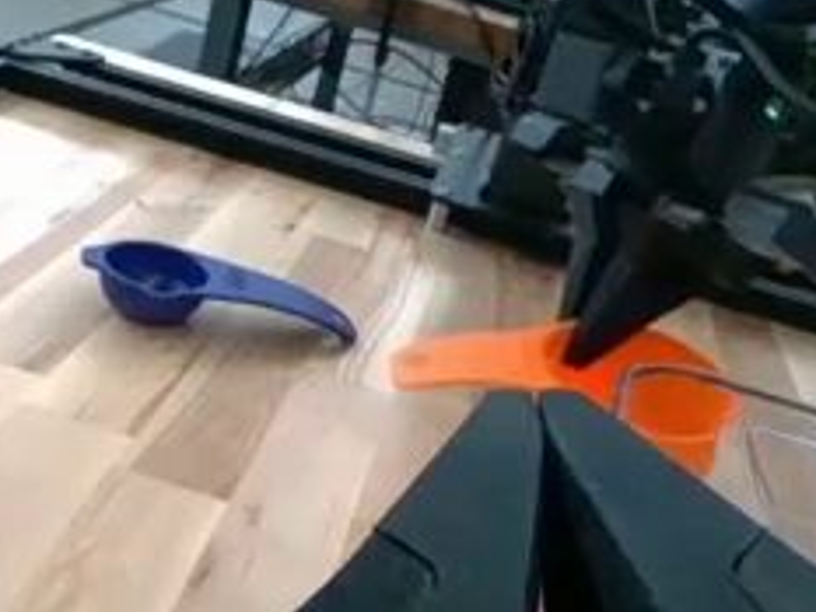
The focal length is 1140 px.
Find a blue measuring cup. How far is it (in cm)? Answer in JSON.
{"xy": [166, 278], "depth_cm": 54.2}
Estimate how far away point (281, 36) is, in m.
2.221
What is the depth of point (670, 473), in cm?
8.5
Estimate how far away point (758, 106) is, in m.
0.470
